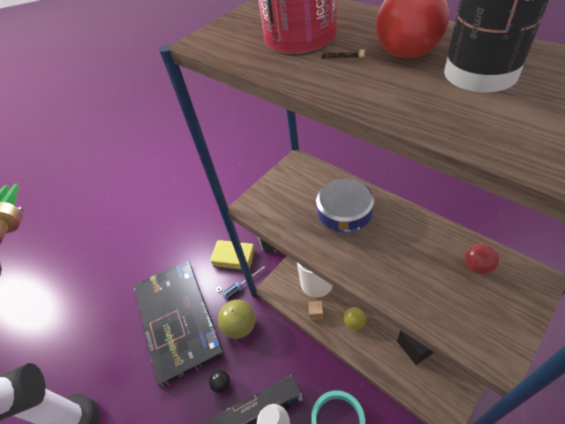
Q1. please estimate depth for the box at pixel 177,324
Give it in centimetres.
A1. 80 centimetres

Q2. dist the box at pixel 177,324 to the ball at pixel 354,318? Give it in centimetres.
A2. 37 centimetres

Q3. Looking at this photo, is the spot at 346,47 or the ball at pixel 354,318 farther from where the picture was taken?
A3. the ball at pixel 354,318

